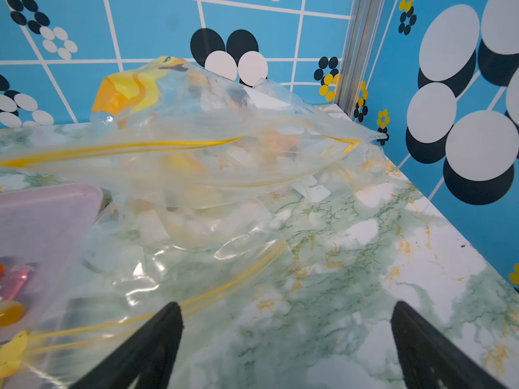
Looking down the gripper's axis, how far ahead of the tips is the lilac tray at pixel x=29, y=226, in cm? Around 10.3 cm
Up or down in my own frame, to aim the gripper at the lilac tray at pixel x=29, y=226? Down
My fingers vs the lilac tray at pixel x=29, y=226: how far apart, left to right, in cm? 23.6 cm left
